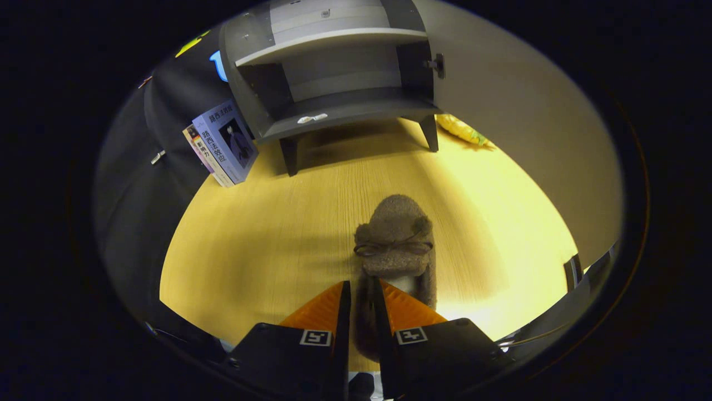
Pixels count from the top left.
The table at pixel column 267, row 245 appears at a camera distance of 27 centimeters.
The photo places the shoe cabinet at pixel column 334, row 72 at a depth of 40 centimeters.
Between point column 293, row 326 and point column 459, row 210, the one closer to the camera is point column 293, row 326.
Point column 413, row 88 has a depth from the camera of 37 centimeters.
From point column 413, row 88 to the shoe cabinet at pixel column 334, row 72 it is 24 centimeters.
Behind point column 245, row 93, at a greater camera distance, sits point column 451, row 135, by 21 centimeters.
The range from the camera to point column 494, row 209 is 24 centimeters.
